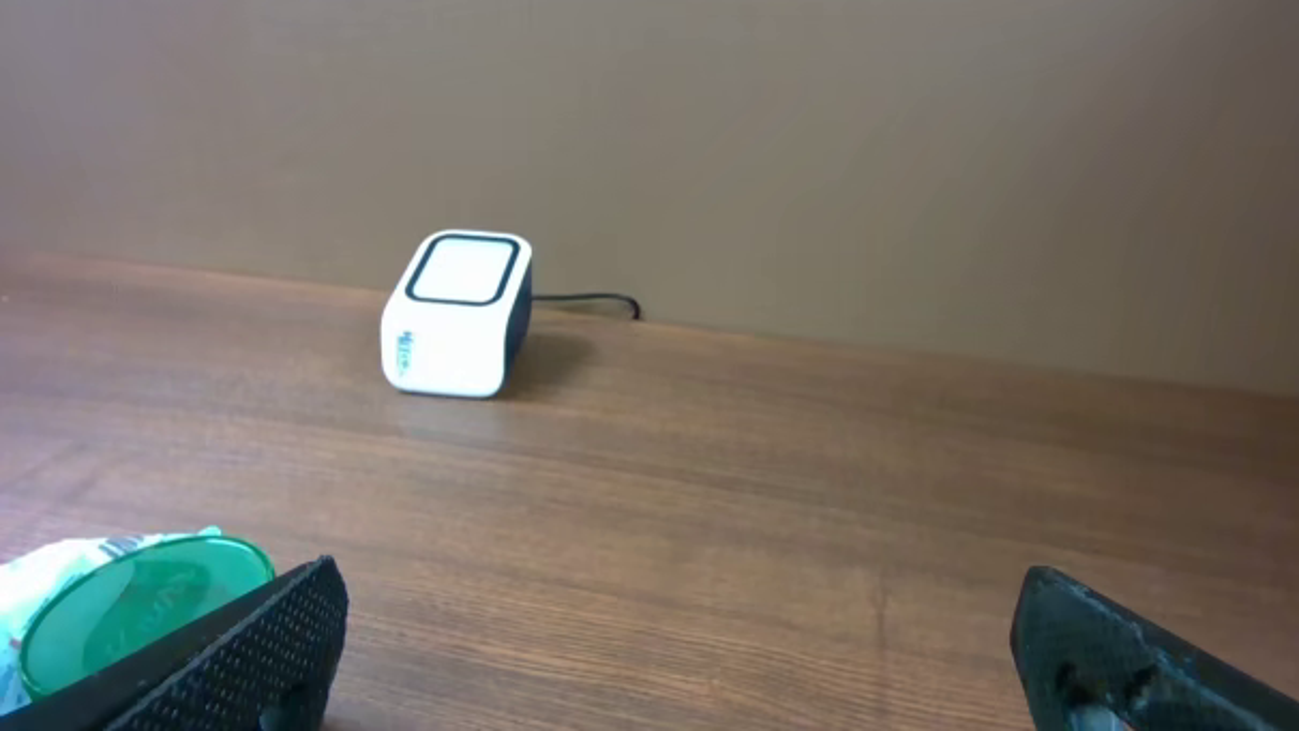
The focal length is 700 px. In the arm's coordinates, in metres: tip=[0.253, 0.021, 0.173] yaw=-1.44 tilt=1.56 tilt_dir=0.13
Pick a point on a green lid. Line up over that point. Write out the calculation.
Green lid: at (118, 599)
Spot straight below the gripper: below the image
Gap right in the image ~ -0.167 m
Gap up in the image ~ 0.087 m
Image right, in the arm's axes = (cos(yaw), sin(yaw)) = (cos(-1.44), sin(-1.44)) = (0.130, -0.991)
Image up, in the arm's axes = (-sin(yaw), cos(yaw)) = (0.991, 0.130)
Move = gap right * image right + gap up * image up = -0.167 * (0.130, -0.991) + 0.087 * (0.991, 0.130) = (0.065, 0.177) m
New position = tip + move = (0.253, 0.021) + (0.065, 0.177) = (0.318, 0.198) m
Length of the move = sqrt(0.065**2 + 0.177**2) = 0.189 m
Lined up to begin with (within 0.02 m)? 0.189 >= 0.02, so no
